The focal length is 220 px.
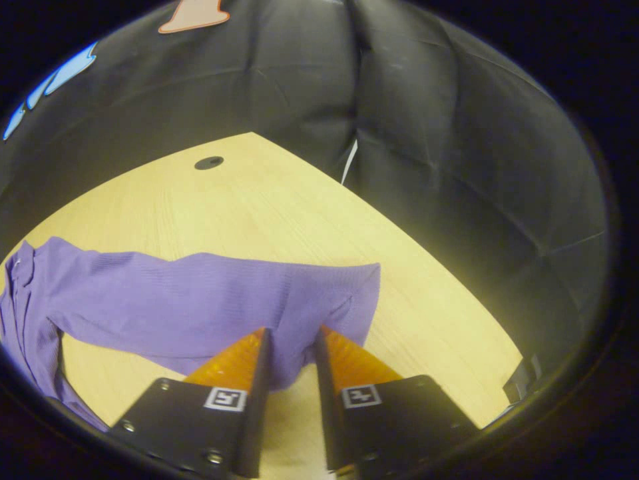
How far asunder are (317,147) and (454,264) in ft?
1.602

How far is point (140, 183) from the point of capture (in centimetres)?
25.9

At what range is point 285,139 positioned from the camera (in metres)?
0.505

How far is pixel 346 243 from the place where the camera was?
179 millimetres

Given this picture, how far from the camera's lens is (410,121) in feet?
1.185

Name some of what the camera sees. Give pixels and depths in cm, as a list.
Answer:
- table (263, 201): 21.1 cm

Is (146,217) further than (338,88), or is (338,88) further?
(338,88)

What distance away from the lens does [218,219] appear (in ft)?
0.615

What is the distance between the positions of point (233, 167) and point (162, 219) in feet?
0.451

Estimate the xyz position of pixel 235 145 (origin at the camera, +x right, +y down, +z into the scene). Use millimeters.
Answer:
(-157, -212, 353)

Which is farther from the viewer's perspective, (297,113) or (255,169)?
(297,113)

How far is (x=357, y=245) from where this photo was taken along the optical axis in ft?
0.583

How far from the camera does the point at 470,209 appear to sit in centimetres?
35.5

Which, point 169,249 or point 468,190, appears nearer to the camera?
point 169,249

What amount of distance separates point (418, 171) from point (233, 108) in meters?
0.455

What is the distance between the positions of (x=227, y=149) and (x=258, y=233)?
26.9 cm

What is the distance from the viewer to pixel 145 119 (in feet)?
0.887

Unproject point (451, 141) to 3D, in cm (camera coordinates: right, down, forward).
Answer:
(26.9, -21.7, 32.1)
